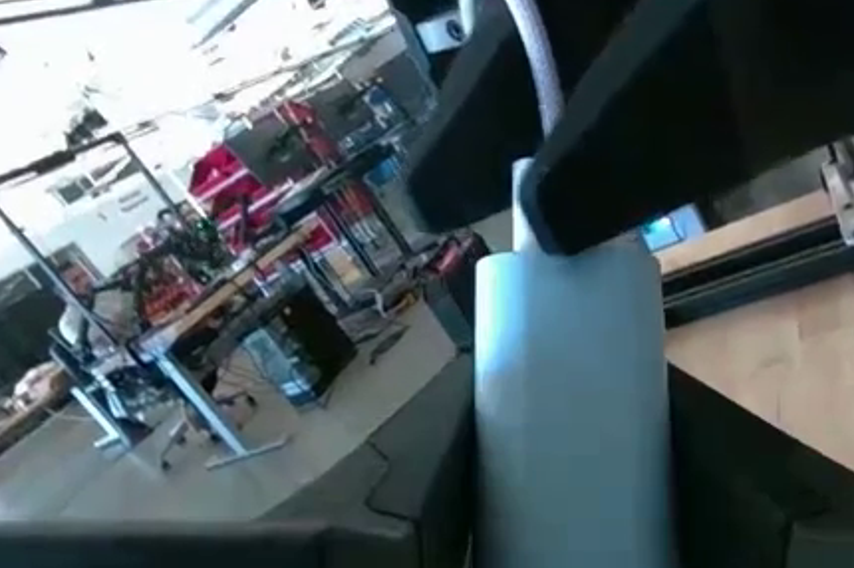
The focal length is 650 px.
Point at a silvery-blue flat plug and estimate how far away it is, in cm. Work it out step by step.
Pixel: (569, 410)
Edges: (477, 425), (668, 415)
Size in the image = sqrt((668 - 477)**2 + (425 - 415)**2) = 191 px
Real size ~ 2.6 cm
Depth = focal length * real size / size in the image = 650 * 2.6 / 191 = 8.8 cm
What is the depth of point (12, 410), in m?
3.954
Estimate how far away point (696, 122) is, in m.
0.088
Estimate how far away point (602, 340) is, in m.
0.086
